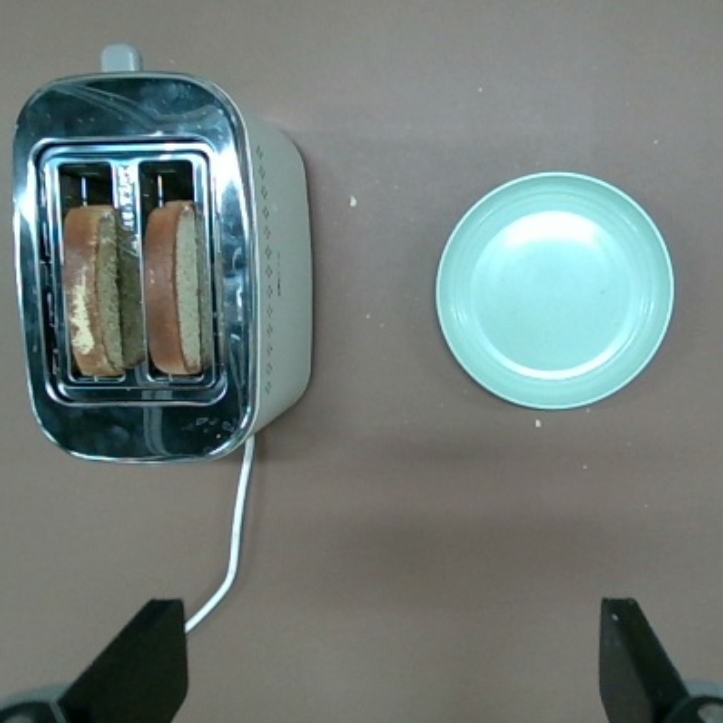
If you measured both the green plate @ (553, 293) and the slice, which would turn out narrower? slice
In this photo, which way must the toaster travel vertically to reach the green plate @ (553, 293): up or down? down
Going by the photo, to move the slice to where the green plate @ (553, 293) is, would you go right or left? right
